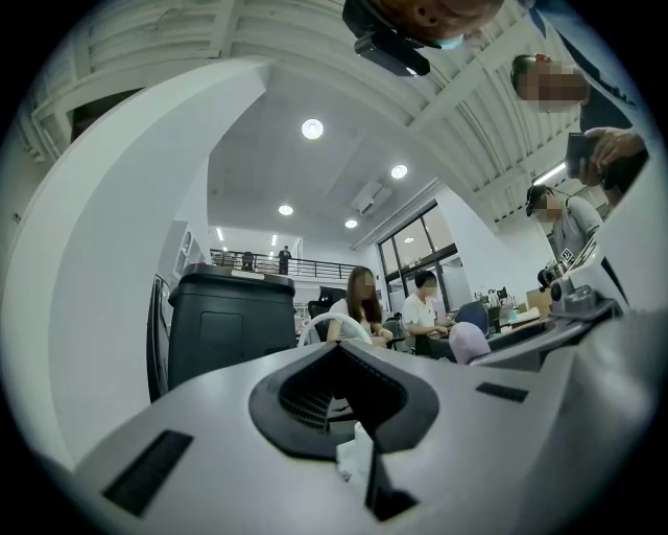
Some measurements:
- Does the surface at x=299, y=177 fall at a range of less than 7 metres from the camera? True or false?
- True
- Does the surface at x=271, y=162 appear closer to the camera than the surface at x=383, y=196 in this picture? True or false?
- True
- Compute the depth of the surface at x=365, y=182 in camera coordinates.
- 4.64 metres
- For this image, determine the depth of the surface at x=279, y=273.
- 5.29 metres
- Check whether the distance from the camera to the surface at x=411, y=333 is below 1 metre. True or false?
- False
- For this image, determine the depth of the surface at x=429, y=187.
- 4.21 metres
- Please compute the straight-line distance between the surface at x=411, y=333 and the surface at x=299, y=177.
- 4.95 metres
